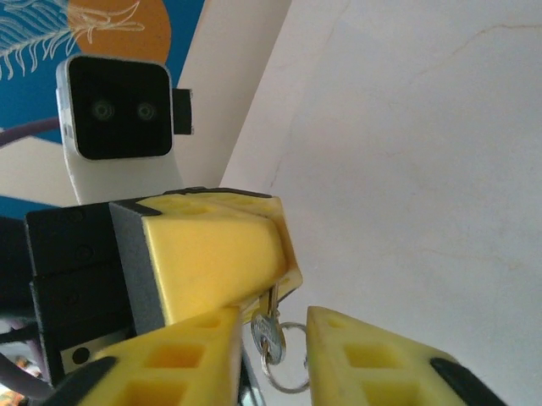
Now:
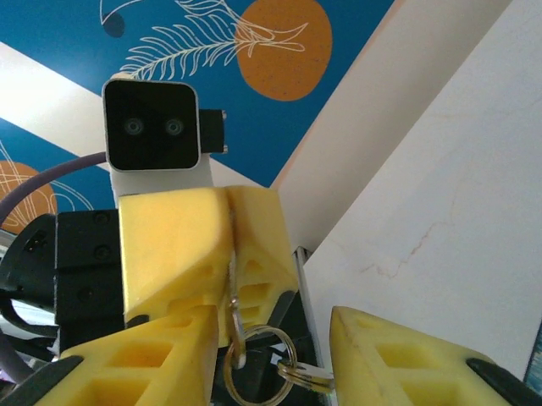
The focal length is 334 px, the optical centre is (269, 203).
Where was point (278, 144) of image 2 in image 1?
hidden
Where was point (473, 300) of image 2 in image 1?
[311, 204]
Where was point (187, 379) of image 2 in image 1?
on the gripper
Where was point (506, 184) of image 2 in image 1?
[319, 110]
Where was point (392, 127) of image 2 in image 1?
[247, 86]
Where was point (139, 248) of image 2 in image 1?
moved
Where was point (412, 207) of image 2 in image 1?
[268, 149]
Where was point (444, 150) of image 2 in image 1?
[282, 96]
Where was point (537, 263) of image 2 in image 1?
[340, 161]
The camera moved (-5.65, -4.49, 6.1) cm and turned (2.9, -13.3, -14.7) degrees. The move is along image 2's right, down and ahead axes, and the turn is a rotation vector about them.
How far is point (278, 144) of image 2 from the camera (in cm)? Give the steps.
Match in image 1: hidden, so can't triangulate
Depth by eye: about 59.9 cm
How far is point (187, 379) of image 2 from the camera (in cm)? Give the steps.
Match in image 1: it moves with the camera, so can't triangulate
Depth by eye: about 6.6 cm
